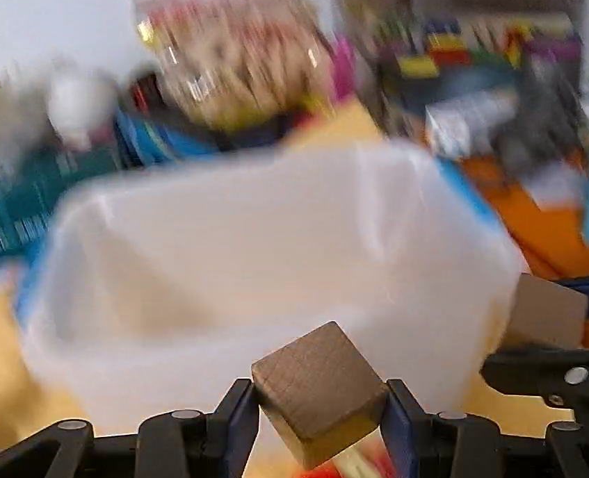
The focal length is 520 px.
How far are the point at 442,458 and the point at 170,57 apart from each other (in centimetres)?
60.2

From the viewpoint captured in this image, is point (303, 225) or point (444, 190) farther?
point (303, 225)

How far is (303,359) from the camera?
0.445 ft

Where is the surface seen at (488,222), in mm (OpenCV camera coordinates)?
(110, -10, 282)

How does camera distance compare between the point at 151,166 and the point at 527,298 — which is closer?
the point at 527,298

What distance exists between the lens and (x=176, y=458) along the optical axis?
8.2 cm

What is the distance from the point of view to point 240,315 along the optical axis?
1.393 ft

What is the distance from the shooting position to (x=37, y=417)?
34.1 cm

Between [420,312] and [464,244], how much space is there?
86mm

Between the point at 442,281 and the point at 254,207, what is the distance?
0.144 meters

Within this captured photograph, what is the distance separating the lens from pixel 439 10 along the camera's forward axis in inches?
21.94

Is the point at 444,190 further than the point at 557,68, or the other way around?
the point at 557,68

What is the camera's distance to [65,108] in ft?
1.870

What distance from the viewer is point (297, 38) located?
0.574 m

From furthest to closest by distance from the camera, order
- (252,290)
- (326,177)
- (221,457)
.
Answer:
(252,290) → (326,177) → (221,457)

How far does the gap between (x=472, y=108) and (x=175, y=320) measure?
343mm

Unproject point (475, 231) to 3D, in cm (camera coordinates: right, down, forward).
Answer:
(10.4, -0.5, 28.7)

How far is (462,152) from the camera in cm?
45.7

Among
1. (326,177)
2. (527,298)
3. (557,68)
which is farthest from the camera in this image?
(557,68)

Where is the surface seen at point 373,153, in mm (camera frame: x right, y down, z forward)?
(57, -62, 373)

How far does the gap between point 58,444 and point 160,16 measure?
66.7 centimetres

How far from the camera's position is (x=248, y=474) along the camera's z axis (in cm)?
30.2

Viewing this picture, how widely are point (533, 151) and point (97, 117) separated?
487mm
